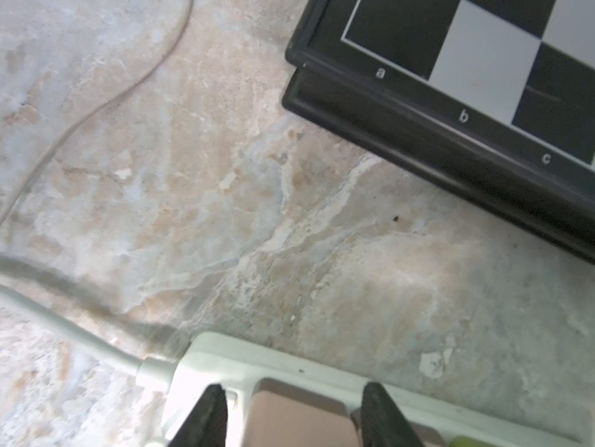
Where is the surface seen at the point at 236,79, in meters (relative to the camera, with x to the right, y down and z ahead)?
(-0.032, -0.071, 0.159)

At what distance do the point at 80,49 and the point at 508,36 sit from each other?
0.20 metres

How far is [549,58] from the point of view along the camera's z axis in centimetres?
12.9

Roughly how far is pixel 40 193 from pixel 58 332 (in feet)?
0.21

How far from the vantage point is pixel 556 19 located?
5.16 inches

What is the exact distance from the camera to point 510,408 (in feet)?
0.51

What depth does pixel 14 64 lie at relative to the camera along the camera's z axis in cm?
15.2

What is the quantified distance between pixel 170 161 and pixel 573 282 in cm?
22.4

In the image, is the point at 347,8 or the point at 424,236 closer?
the point at 347,8

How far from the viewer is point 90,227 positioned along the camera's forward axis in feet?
0.48

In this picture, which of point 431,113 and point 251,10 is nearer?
point 431,113

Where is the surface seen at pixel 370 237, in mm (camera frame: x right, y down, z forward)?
(38, 7, 158)

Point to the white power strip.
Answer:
(285, 362)

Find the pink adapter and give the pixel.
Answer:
[294, 436]

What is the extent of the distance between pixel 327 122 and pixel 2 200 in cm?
16.8

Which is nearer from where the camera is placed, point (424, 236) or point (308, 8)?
point (308, 8)

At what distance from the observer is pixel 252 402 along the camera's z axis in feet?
0.34

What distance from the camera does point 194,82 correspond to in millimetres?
157

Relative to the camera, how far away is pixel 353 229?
6.20 inches
